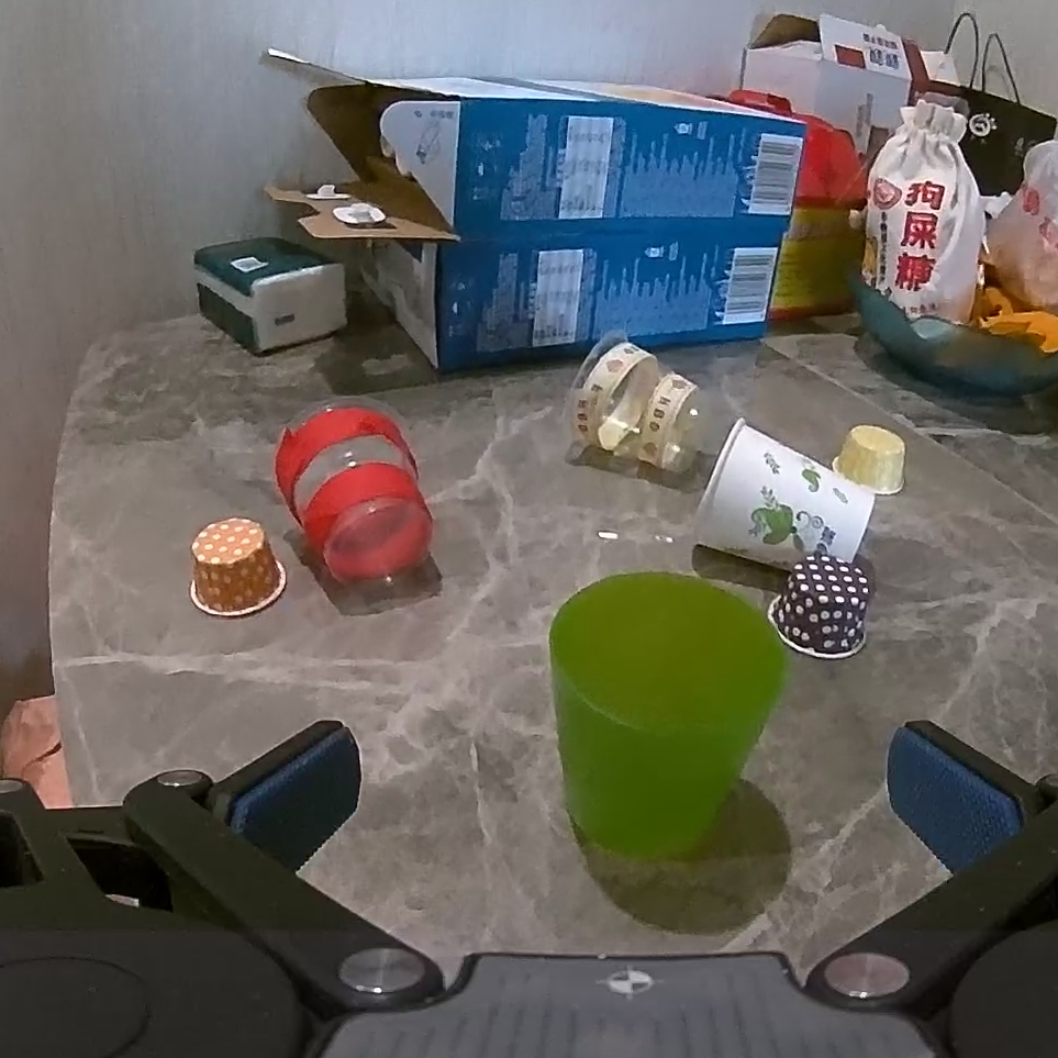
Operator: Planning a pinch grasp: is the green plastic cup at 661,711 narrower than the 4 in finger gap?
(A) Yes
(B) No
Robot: A
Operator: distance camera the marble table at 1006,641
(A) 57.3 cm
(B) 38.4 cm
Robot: B
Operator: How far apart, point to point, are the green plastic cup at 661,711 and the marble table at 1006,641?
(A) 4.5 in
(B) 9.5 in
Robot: B
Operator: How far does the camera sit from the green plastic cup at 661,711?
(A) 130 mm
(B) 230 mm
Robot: B
